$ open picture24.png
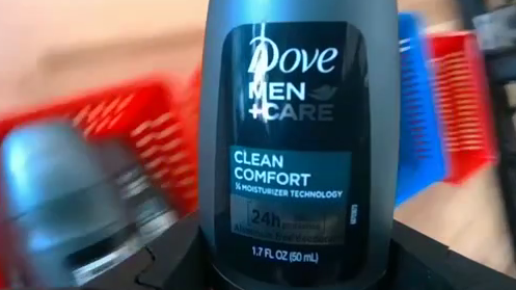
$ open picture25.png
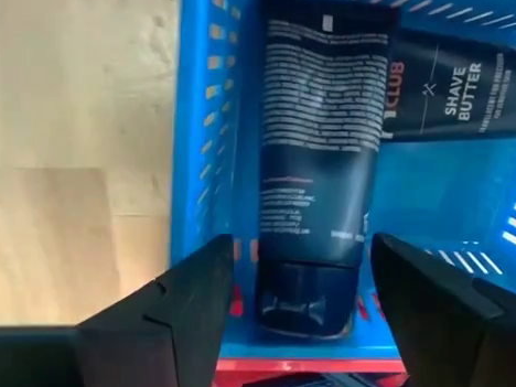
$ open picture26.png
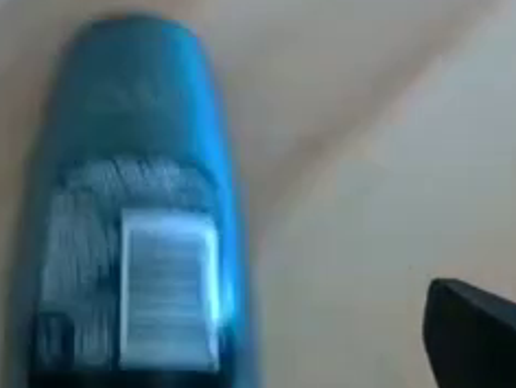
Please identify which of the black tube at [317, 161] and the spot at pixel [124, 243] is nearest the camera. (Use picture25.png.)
black tube at [317, 161]
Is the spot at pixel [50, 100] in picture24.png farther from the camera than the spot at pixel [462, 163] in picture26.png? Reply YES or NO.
YES
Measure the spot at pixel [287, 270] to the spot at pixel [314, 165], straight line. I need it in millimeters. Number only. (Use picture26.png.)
21
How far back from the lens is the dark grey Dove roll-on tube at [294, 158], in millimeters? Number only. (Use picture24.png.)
71
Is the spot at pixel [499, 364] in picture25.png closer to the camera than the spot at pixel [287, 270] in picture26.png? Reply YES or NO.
YES
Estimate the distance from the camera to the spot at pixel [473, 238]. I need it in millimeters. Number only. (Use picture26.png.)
156
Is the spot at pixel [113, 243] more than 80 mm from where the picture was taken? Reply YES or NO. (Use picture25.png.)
YES
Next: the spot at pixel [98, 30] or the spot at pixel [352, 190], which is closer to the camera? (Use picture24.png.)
spot at pixel [352, 190]
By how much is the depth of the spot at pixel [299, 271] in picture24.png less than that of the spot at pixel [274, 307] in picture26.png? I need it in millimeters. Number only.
69
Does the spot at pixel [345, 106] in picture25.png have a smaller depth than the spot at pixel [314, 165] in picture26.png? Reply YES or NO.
YES
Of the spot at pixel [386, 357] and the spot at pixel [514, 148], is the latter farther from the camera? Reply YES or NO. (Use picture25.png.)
YES
